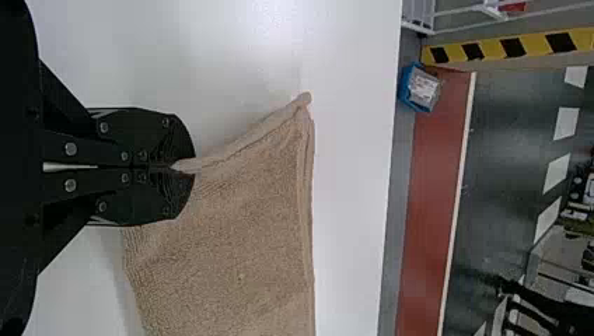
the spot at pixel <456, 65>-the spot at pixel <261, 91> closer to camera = the spot at pixel <261, 91>
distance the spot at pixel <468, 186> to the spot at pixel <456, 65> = 1.41 metres
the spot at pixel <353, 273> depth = 0.40 metres
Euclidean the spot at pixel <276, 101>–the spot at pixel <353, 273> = 0.26 metres
